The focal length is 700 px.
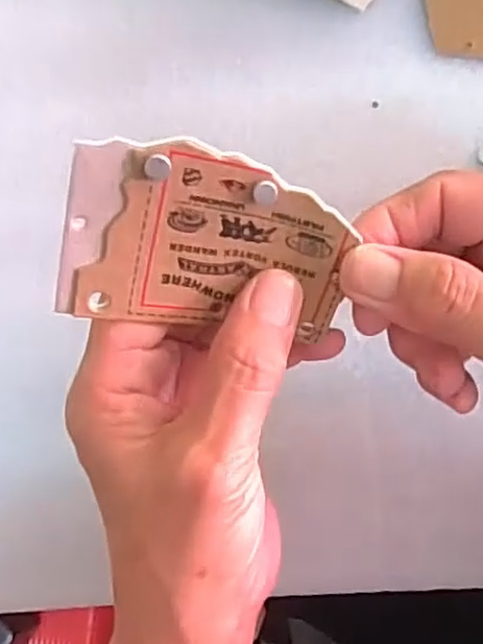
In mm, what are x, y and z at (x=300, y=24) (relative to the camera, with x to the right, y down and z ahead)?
(27, -128, 312)

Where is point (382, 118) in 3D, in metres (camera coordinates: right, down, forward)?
(0.062, -0.087, 0.304)

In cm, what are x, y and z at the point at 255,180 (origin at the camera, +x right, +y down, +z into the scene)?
(0.4, -3.9, 19.8)

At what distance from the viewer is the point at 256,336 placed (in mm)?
204

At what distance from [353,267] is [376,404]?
103 millimetres

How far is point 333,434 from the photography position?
293mm

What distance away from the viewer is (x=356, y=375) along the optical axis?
0.293m

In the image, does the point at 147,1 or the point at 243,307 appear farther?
the point at 147,1

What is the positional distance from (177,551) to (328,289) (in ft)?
0.296

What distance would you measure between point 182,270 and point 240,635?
0.120 metres

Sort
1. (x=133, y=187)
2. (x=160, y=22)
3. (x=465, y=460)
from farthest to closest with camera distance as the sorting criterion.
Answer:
1. (x=160, y=22)
2. (x=465, y=460)
3. (x=133, y=187)

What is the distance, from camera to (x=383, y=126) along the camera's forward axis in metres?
0.304

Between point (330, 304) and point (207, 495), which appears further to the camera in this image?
point (330, 304)

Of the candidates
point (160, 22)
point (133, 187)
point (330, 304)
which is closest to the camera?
point (133, 187)

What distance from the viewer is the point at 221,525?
7.81 inches

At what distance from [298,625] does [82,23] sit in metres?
0.279

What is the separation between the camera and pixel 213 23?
0.319 meters

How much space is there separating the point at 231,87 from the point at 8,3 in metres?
0.111

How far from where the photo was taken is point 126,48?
32.7 centimetres

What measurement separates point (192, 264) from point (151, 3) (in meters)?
0.169

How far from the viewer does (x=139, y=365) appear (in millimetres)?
218

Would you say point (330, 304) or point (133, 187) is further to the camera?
point (330, 304)

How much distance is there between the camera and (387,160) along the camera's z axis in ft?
0.988
